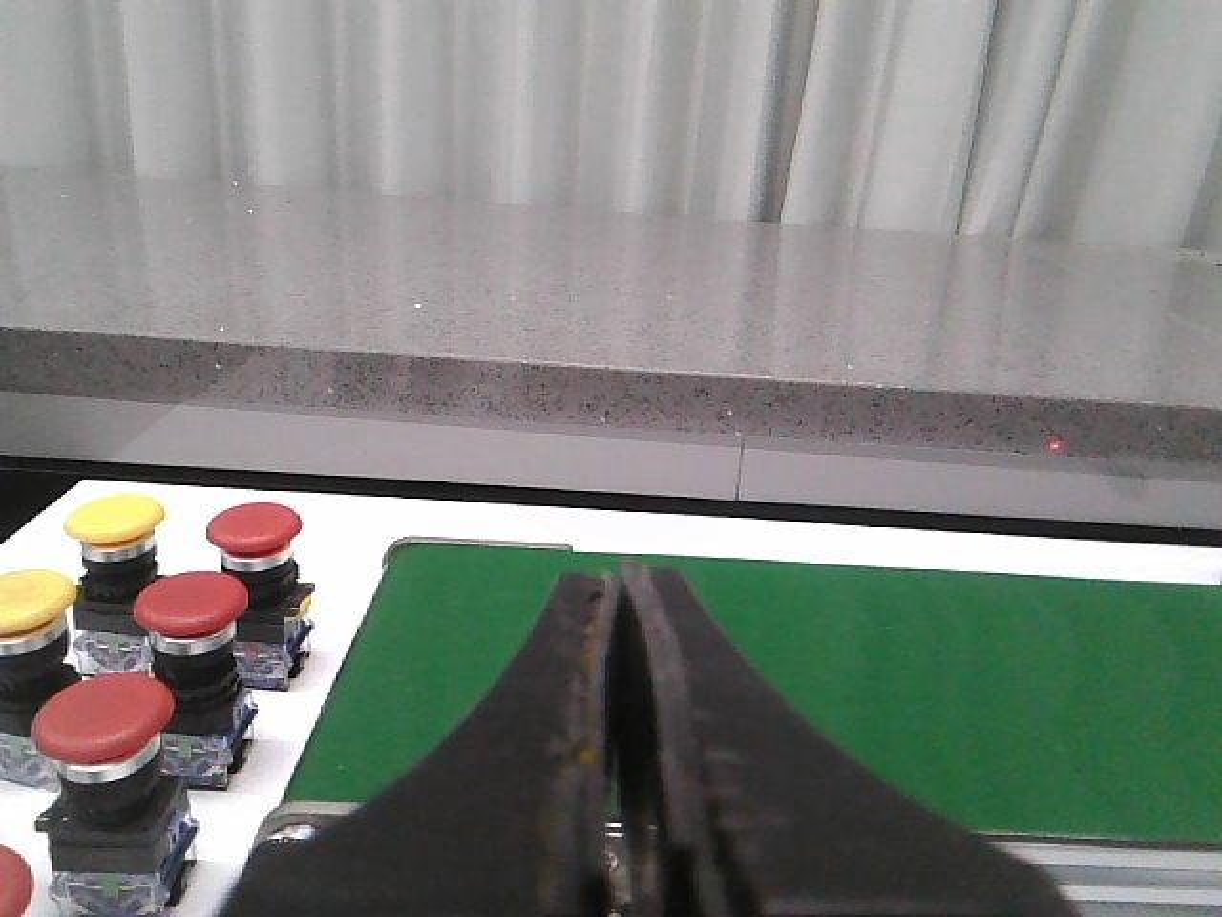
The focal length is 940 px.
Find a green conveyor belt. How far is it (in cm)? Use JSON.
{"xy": [1033, 705], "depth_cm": 32.9}
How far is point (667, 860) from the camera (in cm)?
6.7
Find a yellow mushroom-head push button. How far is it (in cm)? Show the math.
Location: (35, 597)
Endpoints: (39, 570), (39, 786)
Size in pixels = 786 − 570 = 216 px
Real size ≈ 8.1 cm
Depth = focal length × real size ÷ size in pixels = 940 × 8.1 ÷ 216 = 35.2 cm
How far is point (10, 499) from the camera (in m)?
0.572
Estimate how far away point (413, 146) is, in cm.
102.2
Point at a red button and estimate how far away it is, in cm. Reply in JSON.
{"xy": [100, 721], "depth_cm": 28.6}
